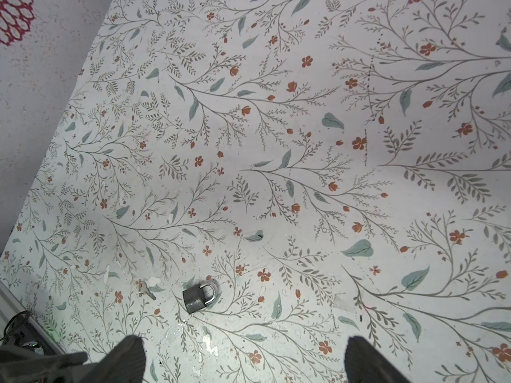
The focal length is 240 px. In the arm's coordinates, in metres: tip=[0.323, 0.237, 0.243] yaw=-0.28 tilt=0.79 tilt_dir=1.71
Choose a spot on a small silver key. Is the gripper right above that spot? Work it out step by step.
Small silver key: at (146, 290)
Going straight down, the gripper lands at: (312, 297)
Error right in the picture ≈ -0.256 m
Error up in the picture ≈ 0.004 m
Picture right, in the arm's axes = (cos(yaw), sin(yaw)) = (cos(-0.28), sin(-0.28)) = (0.961, -0.276)
Picture up, in the arm's axes = (-sin(yaw), cos(yaw)) = (0.276, 0.961)
Move = error right × picture right + error up × picture up = -0.256 × (0.961, -0.276) + 0.004 × (0.276, 0.961) = (-0.245, 0.075) m
Goal = tip + move = (0.323, 0.237) + (-0.245, 0.075) = (0.078, 0.312) m
Length of the move = √((-0.245)² + 0.075²) = 0.256 m
Lined up (within 0.02 m)? 0.256 ≥ 0.02, so no
